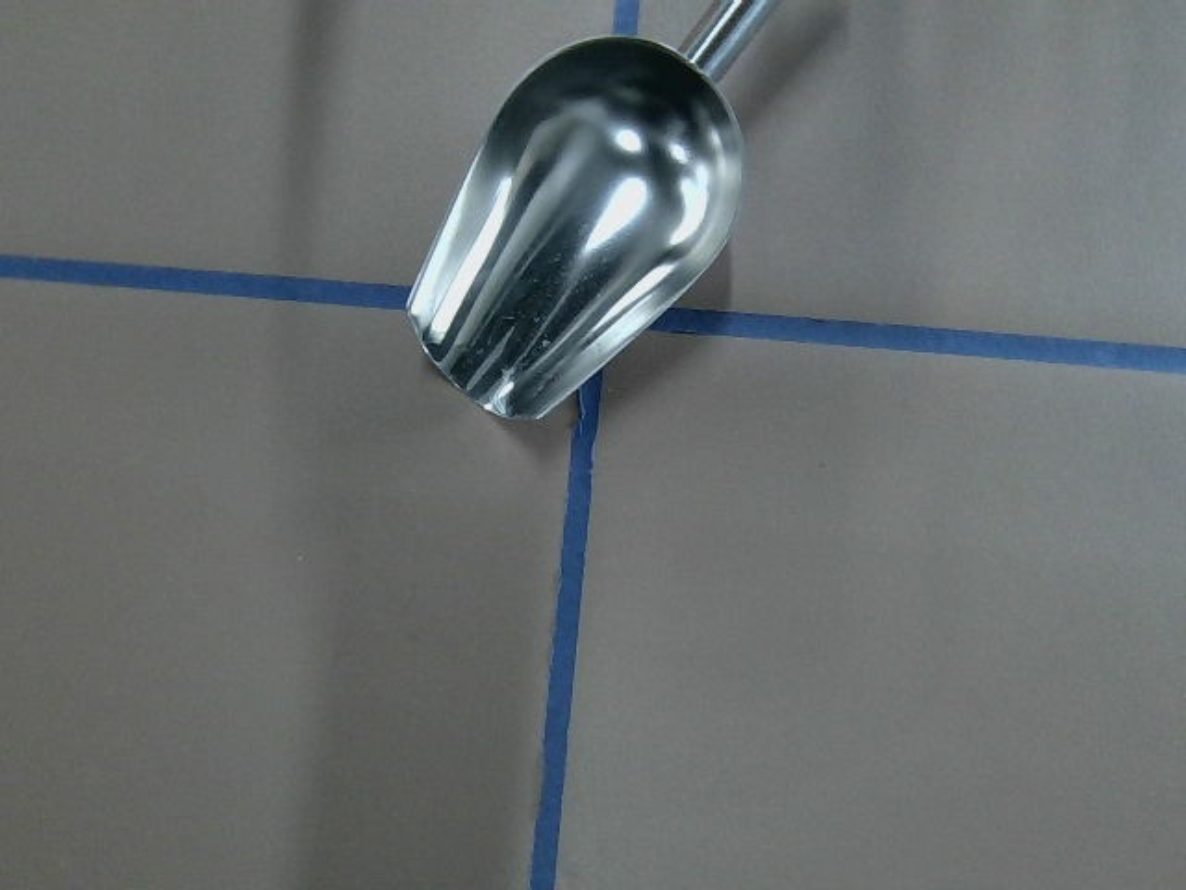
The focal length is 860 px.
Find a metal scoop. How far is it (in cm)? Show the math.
Pixel: (579, 223)
Endpoints: (488, 134), (720, 250)
Size in the image = sqrt((720 - 488)**2 + (250 - 134)**2) = 259 px
Real size ~ 9.6 cm
Depth = focal length * real size / size in the image = 860 * 9.6 / 259 = 31.9 cm
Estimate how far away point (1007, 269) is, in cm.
33.9
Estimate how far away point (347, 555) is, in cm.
35.3
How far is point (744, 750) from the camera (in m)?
0.340
